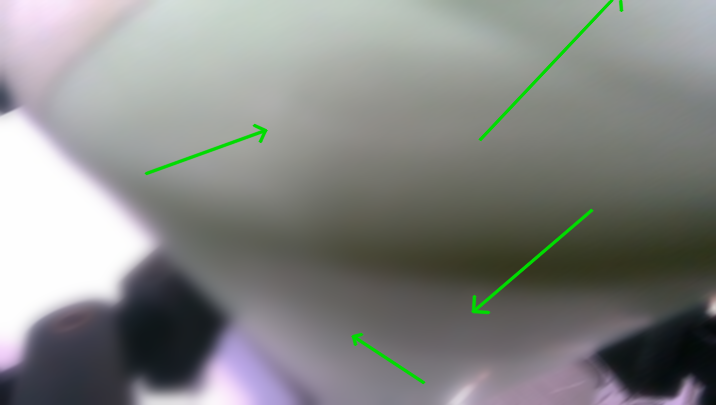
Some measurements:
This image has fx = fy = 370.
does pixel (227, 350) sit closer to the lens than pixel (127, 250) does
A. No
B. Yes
B
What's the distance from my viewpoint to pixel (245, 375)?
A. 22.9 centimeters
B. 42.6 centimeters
A
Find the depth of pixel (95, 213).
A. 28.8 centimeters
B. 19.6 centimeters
A
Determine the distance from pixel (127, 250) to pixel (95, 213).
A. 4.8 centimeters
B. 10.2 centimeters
A
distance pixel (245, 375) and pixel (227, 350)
2.1 centimeters
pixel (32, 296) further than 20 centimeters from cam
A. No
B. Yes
B
